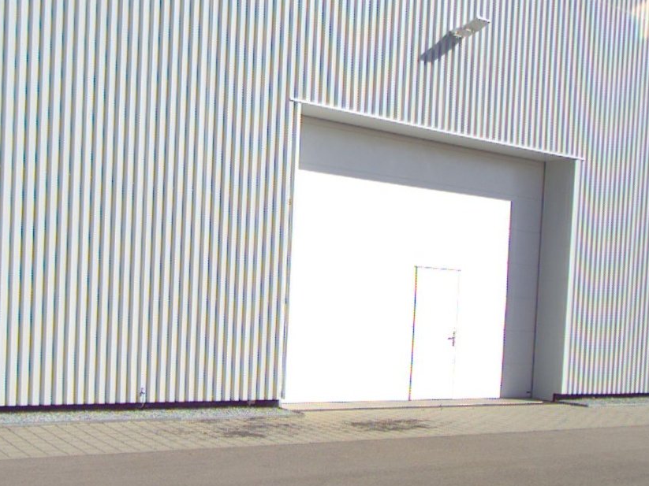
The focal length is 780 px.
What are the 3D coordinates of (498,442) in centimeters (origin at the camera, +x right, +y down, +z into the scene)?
(207, 234, 979)

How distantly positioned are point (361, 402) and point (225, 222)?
12.1ft

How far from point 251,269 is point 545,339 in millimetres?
7031

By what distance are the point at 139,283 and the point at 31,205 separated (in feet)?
5.72

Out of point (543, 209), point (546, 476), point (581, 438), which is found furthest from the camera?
point (543, 209)

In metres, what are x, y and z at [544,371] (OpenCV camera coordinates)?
(4.09, 2.40, 15.75)

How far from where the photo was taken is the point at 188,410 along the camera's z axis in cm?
995

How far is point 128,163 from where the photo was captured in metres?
10.0

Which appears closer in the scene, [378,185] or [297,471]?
[297,471]

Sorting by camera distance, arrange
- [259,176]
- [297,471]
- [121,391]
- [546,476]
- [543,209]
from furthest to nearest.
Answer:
1. [543,209]
2. [259,176]
3. [121,391]
4. [546,476]
5. [297,471]

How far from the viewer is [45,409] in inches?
355

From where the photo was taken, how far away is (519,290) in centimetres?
1596

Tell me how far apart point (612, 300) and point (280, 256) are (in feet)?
26.3

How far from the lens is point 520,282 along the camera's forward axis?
15967 mm

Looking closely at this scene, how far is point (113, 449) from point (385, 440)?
328 cm

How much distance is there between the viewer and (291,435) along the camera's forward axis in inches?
355

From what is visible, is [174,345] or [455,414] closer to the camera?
[174,345]

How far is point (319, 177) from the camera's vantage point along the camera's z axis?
42.4ft

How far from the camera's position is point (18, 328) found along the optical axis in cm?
898

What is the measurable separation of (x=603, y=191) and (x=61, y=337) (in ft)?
37.1

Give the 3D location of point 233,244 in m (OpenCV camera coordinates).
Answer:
(-1.30, 0.01, 11.06)

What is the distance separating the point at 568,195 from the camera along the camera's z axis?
15.8 meters
